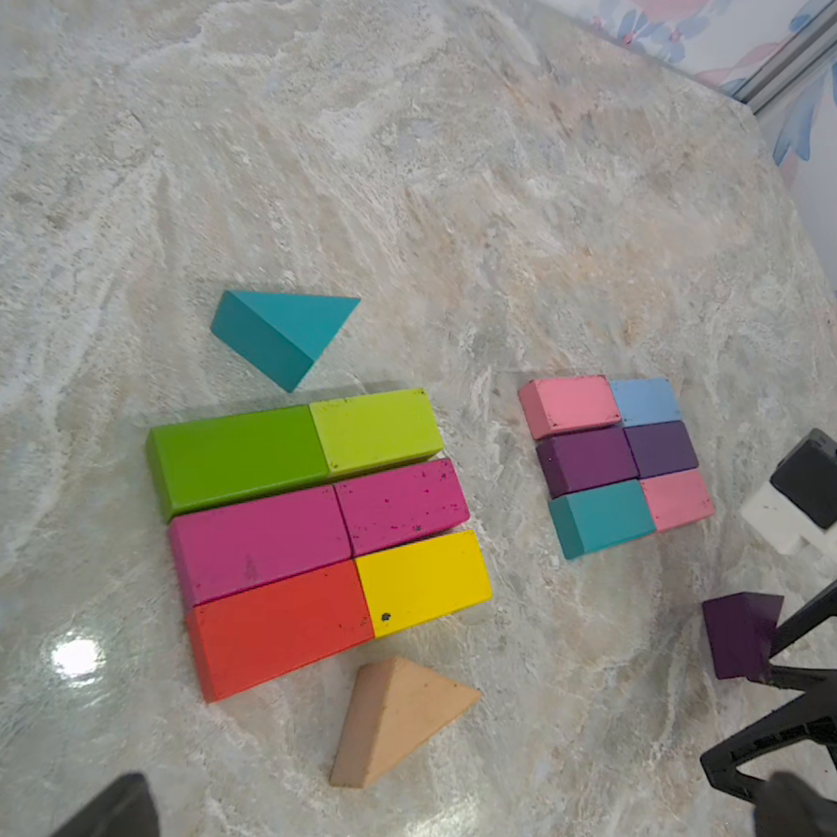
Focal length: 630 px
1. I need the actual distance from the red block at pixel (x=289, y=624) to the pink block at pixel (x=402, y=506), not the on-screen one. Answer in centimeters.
I get 7 centimeters.
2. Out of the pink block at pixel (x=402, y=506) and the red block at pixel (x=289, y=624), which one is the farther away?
The pink block, I'd say.
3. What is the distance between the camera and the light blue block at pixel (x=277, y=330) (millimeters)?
246 millimeters or so.
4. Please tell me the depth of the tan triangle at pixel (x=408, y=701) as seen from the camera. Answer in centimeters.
About 22 centimeters from the camera.
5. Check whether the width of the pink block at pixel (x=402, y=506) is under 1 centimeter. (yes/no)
No
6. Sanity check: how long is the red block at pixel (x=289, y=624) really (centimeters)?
6 centimeters, roughly.
